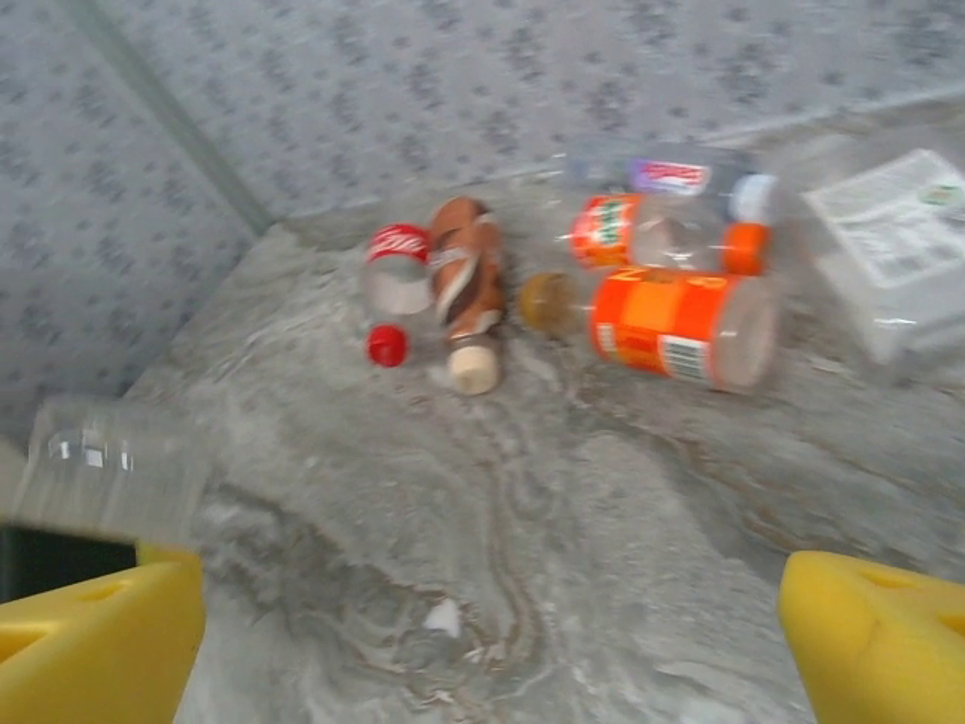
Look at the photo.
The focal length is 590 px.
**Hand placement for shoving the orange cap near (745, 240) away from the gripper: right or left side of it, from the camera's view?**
left

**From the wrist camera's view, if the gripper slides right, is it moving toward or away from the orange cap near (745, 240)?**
toward

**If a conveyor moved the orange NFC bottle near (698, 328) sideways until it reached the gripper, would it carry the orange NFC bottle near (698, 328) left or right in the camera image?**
left

